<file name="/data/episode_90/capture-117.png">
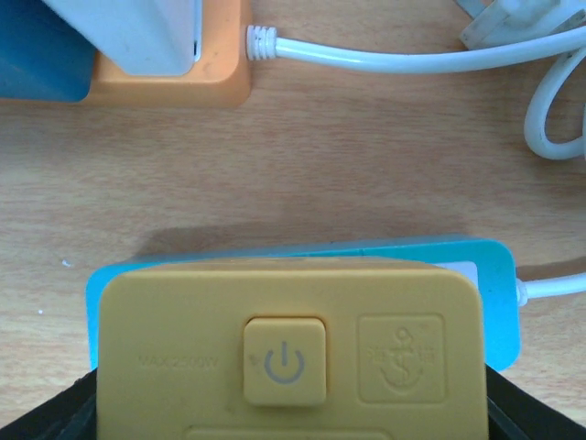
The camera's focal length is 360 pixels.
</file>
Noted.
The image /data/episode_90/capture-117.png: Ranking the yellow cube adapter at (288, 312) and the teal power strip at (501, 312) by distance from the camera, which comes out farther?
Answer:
The teal power strip sits farther back.
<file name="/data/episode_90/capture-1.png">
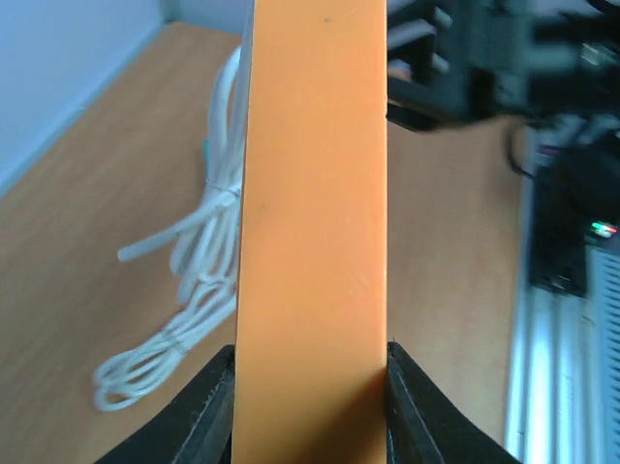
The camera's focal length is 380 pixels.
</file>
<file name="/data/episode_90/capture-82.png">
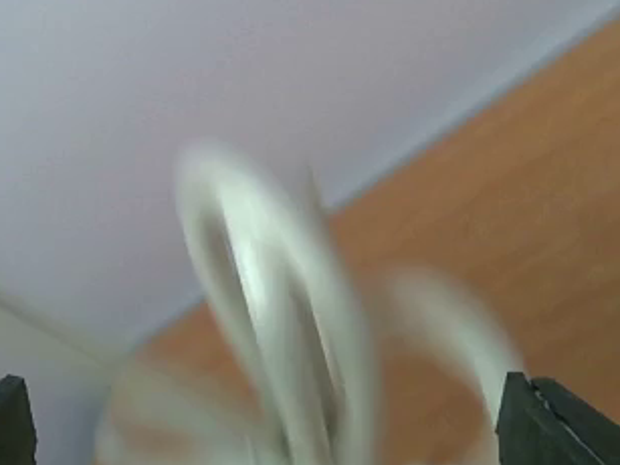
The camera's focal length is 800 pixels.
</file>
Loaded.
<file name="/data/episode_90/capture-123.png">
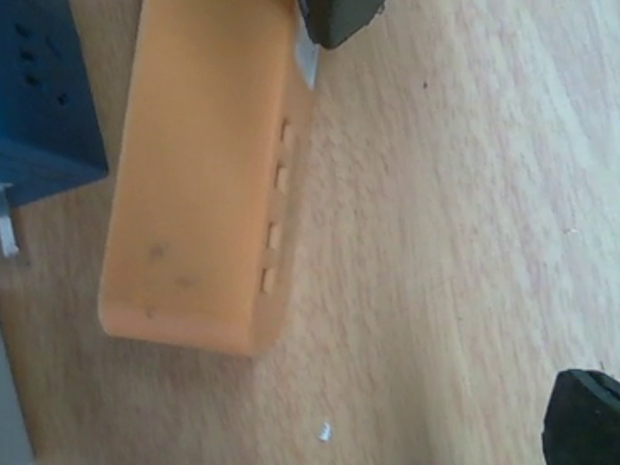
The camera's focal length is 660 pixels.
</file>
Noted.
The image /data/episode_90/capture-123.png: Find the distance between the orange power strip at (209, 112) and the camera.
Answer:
Approximately 125mm.
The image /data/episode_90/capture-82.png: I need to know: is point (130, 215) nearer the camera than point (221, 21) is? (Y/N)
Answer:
N
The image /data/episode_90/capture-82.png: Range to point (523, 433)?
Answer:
About 92mm.
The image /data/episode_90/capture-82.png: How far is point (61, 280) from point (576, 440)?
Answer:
The distance is about 855mm.
